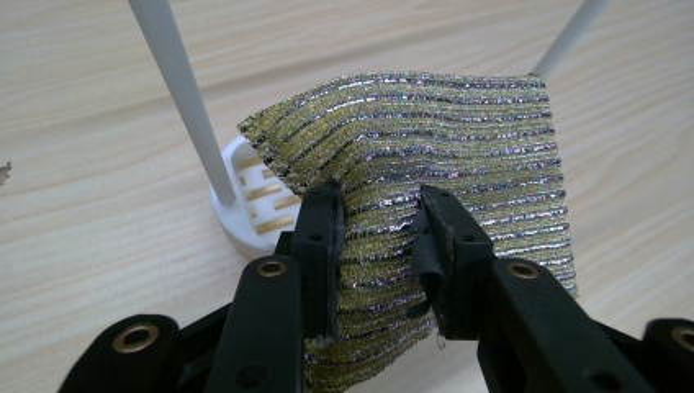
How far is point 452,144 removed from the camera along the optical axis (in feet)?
0.385

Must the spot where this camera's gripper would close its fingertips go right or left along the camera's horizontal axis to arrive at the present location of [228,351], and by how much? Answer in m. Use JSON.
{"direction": "left", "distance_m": 0.027}

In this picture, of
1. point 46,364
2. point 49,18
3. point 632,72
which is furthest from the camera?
point 632,72

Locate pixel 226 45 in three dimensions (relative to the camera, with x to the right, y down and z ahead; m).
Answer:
(-0.077, -0.097, 0.226)

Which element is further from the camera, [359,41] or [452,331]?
[359,41]

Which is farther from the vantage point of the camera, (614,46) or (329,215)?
(614,46)

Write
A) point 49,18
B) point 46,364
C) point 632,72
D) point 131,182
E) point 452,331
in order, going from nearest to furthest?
point 452,331, point 46,364, point 131,182, point 49,18, point 632,72

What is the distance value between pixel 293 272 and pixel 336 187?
0.038 metres

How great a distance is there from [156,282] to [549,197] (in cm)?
16.9

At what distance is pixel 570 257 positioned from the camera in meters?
0.122

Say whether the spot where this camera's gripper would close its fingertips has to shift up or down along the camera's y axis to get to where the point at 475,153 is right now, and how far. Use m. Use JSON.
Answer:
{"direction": "up", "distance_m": 0.022}

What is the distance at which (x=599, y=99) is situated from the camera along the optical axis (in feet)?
0.794

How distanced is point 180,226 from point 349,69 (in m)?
0.138

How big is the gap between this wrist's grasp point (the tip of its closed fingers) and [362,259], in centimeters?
2.5

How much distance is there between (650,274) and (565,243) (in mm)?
118

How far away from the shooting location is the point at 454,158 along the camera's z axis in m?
0.116

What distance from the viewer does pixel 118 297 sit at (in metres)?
0.160

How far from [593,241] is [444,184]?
13.9 centimetres

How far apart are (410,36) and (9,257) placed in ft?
0.842

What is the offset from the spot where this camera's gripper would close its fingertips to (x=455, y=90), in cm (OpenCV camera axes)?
(2.9, -4.5, 1.4)

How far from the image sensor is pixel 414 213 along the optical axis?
0.321ft

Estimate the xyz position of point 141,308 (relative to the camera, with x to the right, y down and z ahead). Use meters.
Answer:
(-0.093, 0.050, 0.159)

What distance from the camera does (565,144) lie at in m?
0.222

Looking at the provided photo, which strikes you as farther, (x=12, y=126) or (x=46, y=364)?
(x=12, y=126)

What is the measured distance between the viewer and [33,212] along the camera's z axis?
171mm

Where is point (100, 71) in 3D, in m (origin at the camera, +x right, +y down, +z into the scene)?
(-0.145, -0.074, 0.208)

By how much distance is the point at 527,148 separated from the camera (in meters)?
0.127
